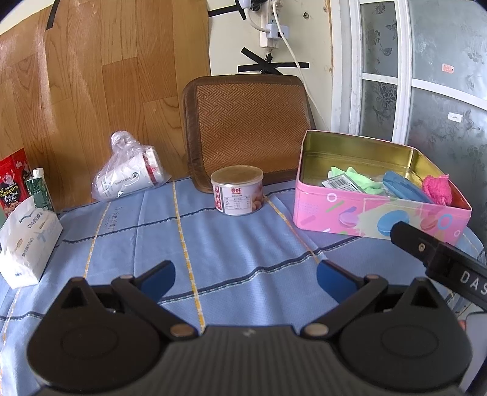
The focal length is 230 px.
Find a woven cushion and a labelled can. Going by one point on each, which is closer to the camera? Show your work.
Woven cushion: at (247, 128), depth ≈ 54.4 cm
Labelled can: at (237, 190), depth ≈ 33.0 cm
Comparison: 33.0 < 54.4
Closer to the camera: labelled can
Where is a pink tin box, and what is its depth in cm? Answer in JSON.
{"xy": [359, 213], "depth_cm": 27.3}
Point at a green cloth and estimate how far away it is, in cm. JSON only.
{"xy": [362, 180], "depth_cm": 34.4}
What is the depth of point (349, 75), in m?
0.589
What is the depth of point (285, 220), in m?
0.329
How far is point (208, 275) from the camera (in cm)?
24.8
